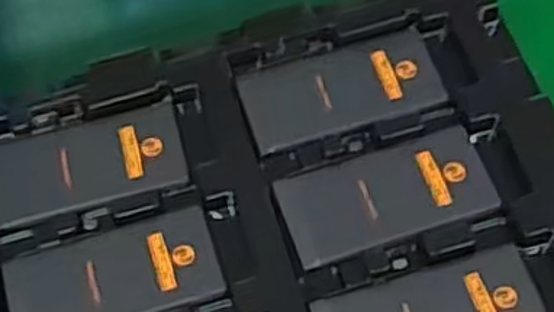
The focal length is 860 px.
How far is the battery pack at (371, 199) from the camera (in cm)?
37.3
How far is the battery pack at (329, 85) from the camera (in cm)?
39.0
